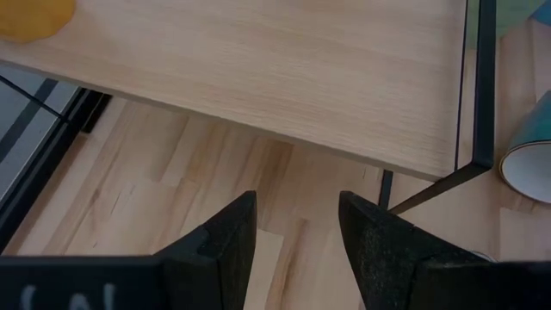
What's the z-distance of the spot at <158, 199> from the camera (cm)? Just the number.
=> 33.0
When you look at this photo, can you tell me which of the two, the spot at <201, 136> or the spot at <221, 119>, is positioned farther away from the camera that took it?
=> spot at <201, 136>
I wonder if the spot at <444, 188> is further away from the camera than the spot at <275, 201>. (Y/N)
=> N
For the log: distance between the spot at <275, 201> and the spot at <201, 136> (cm)? Just the number.
=> 12.8
What's the depth to the spot at <298, 284> (cm)? Just the number.
=> 29.6
Give me the depth of the spot at <254, 114>. I need it in cm. Just the number.
=> 20.4
